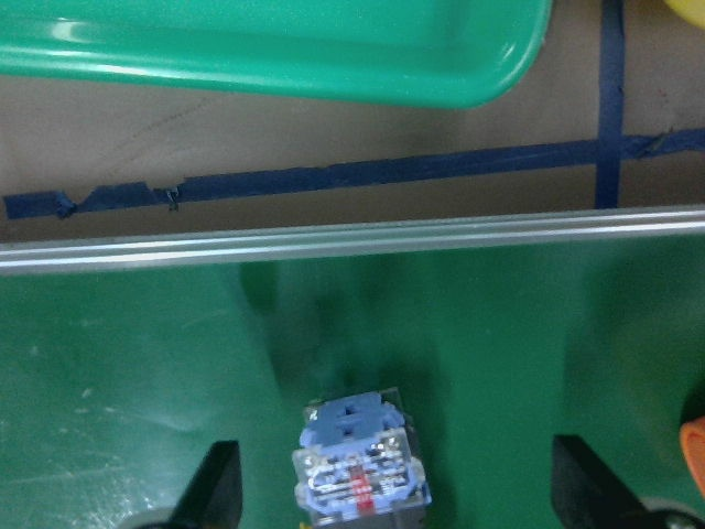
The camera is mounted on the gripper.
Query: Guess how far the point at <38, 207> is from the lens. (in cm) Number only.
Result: 21.0
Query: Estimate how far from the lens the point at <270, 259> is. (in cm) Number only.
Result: 14.8
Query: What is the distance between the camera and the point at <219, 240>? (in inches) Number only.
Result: 6.2
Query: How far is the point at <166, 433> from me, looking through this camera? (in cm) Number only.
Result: 16.5
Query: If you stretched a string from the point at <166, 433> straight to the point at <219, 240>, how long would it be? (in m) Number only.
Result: 0.065
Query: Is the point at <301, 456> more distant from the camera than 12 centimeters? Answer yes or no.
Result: yes
